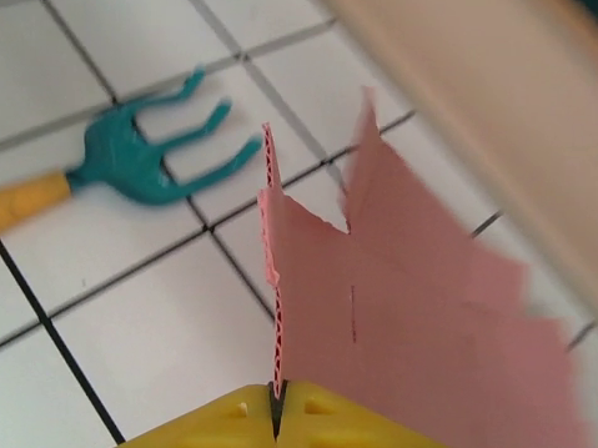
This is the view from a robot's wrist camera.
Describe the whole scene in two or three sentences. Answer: A yellow gripper at the bottom of the view is holding the edge of a flat piece of pink cardboard above white tiles with dark grout lines. A teal hand rake with a yellow handle lies on the tiles to the left. A blurry beige object runs along the upper right.
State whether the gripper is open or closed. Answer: The gripper is closed, with the edge of something thin pinched between its fingers.
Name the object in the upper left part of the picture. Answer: It is a small hand rake with three prongs.
Report the depth value at the flat pink box at (x=403, y=288). Answer: 31.4 centimeters
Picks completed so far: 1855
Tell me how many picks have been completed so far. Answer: 1855 picks have been completed so far.
